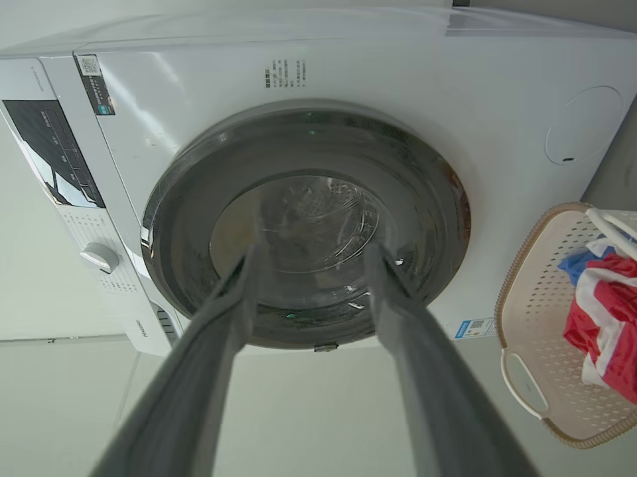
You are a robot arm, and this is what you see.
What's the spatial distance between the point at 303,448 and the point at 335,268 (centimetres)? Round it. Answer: Roughly 55 centimetres in a straight line.
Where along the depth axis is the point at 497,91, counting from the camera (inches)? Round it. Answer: Maybe 16 inches.
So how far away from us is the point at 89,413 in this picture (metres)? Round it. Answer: Its depth is about 0.99 metres.
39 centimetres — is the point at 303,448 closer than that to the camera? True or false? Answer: False.
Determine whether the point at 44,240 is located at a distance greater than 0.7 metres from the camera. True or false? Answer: True.
